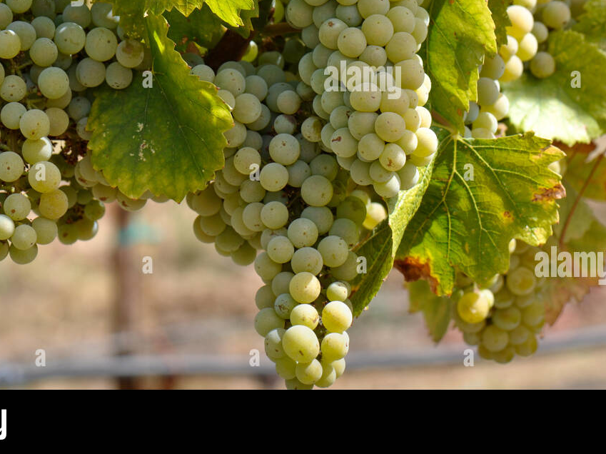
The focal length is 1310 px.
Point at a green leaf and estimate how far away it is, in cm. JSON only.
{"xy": [159, 126], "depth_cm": 59.7}
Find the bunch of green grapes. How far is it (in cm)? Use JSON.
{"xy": [285, 213], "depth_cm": 59.4}
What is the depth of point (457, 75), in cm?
61.9
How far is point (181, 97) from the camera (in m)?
0.59
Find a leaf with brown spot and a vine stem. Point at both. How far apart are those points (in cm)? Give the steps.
Leaf with brown spot: at (480, 207), depth: about 64.6 cm
Vine stem: at (584, 190), depth: about 79.7 cm
Offset across the image: about 7.7 cm
Depth offset = 79.7 - 64.6 = 15.1 cm
Distance = sqrt(offset across the image^2 + depth offset^2) = sqrt(7.7^2 + 15.1^2) = 16.9 cm
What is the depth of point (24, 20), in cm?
60.5
